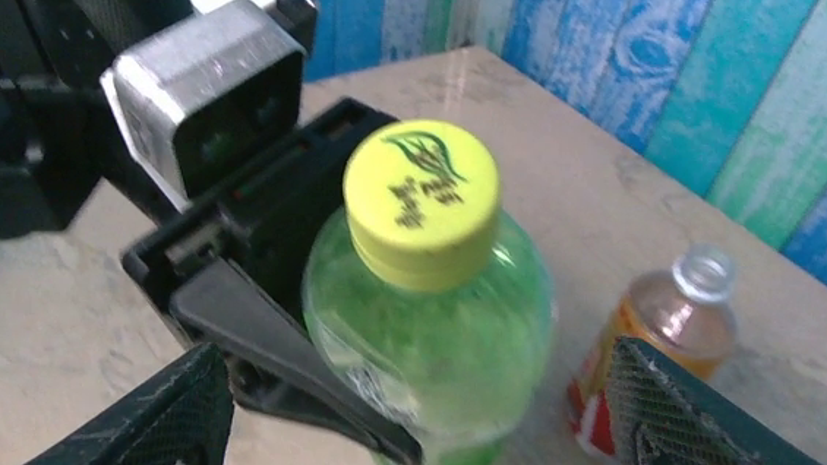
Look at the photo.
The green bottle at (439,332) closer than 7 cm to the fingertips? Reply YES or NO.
YES
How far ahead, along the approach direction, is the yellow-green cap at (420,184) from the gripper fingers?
0.022 m
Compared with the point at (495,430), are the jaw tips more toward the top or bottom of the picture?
top
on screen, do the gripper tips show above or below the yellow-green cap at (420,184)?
below
